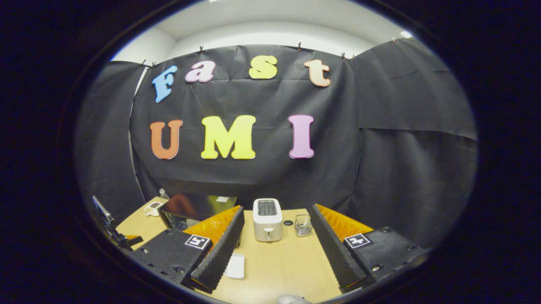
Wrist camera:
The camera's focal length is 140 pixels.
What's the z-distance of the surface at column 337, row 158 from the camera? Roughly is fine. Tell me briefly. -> Roughly 88 centimetres.
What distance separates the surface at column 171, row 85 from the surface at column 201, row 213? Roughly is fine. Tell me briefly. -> Looks like 99 centimetres.
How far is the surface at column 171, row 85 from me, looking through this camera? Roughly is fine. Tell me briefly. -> Around 67 centimetres.
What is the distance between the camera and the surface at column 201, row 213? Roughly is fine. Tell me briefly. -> Looks like 44 centimetres.
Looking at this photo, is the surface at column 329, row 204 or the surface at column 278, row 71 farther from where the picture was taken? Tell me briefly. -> The surface at column 329, row 204, by depth.
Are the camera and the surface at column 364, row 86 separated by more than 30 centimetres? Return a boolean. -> true
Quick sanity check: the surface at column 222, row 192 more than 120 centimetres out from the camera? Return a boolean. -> false
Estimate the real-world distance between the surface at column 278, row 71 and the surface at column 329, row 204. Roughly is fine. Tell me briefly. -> The distance is about 118 centimetres.
